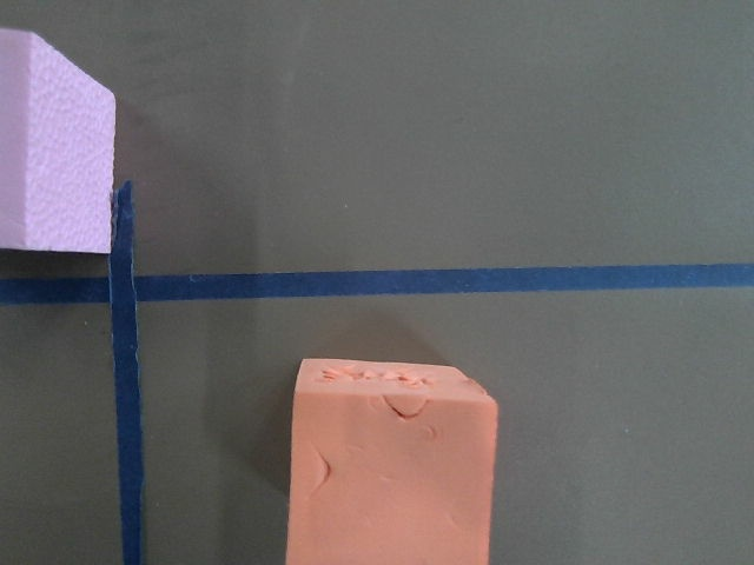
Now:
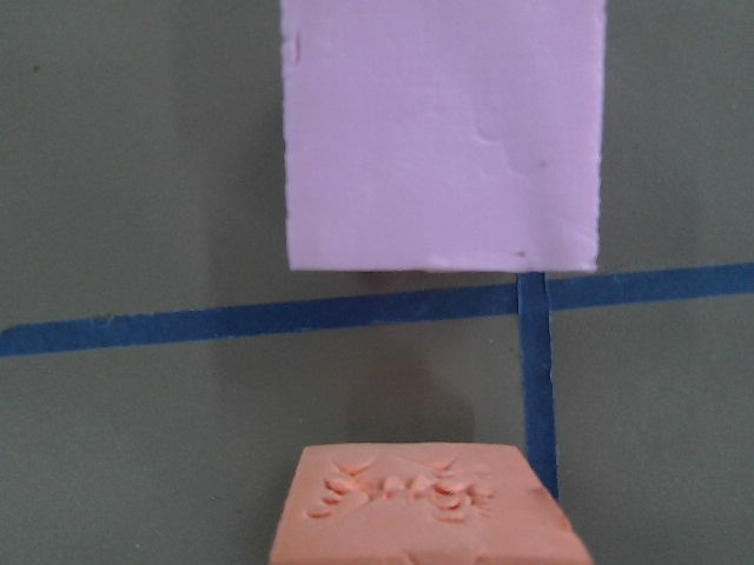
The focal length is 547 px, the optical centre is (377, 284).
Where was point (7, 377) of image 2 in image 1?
out of view
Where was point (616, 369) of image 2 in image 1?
[191, 352]
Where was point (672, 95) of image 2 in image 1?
[237, 140]
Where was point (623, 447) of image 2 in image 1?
[197, 418]
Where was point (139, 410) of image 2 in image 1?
out of view
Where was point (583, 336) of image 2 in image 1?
[164, 323]
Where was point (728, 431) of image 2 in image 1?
[285, 409]
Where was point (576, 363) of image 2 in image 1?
[158, 345]
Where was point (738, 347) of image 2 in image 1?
[292, 340]
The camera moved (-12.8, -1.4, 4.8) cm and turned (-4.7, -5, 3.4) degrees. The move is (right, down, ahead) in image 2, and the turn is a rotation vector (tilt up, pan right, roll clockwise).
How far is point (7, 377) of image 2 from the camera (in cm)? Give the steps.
Match in image 1: out of view, so can't triangulate
Estimated depth: about 17.1 cm
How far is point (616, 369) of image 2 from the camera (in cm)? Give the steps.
Match in image 1: (191, 352)
Lens distortion: small
Corrected for the turn = (191, 352) rotated by (4.7, 5, -3.4) degrees = (247, 315)
Parallax in x = 247 - 616 = -369 px
Pixels from centre = 247 - 377 = -130 px
Depth = (focal length * move right - pixels from centre * move ahead) / parallax = (547 * (-12.8) - (-130) * 4.8) / (-369) = (-7001.6 - (-624)) / (-369) = -6377.6 / (-369) = 17.3 cm
